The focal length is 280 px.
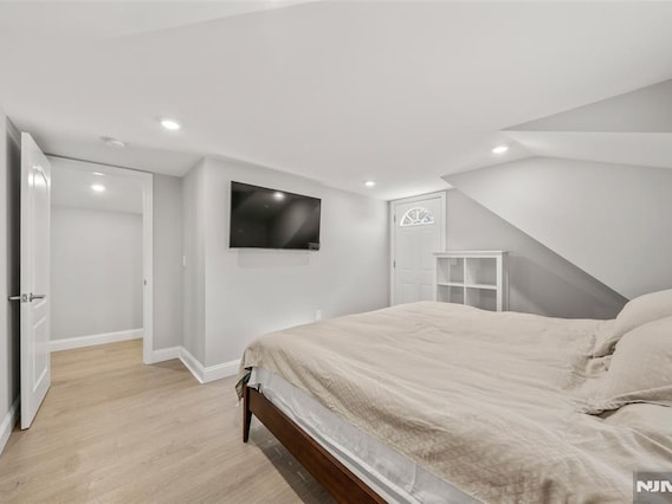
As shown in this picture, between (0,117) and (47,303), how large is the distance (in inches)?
61.4

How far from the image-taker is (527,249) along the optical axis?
328 cm

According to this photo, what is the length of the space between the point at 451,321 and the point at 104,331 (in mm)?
4612

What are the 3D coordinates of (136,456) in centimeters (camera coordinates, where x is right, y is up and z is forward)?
(-124, -127, 173)

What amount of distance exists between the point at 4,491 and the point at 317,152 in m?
2.97

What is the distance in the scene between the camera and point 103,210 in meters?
4.10

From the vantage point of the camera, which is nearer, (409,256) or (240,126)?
(240,126)

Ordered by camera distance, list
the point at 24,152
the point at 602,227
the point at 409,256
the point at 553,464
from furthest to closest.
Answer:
the point at 409,256, the point at 602,227, the point at 24,152, the point at 553,464

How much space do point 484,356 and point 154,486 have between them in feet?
6.26

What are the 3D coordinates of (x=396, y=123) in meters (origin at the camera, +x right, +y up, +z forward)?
(0.44, 0.95, 2.10)

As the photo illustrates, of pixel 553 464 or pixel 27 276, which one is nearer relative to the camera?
pixel 553 464

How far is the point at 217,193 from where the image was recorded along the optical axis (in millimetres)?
2884

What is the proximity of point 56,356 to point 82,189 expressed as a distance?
6.81 feet

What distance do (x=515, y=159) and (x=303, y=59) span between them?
8.11 feet

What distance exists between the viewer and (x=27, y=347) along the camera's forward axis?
1925 mm

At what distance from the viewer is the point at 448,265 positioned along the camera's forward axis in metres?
3.92

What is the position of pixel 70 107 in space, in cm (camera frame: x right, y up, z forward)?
(-174, 95, 181)

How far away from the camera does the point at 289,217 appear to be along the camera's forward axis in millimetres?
3390

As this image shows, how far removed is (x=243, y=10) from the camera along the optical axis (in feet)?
3.65

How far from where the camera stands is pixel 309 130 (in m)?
2.21

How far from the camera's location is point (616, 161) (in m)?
2.24

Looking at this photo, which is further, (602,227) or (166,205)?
(166,205)

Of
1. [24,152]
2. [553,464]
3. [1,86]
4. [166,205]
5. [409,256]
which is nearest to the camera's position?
[553,464]
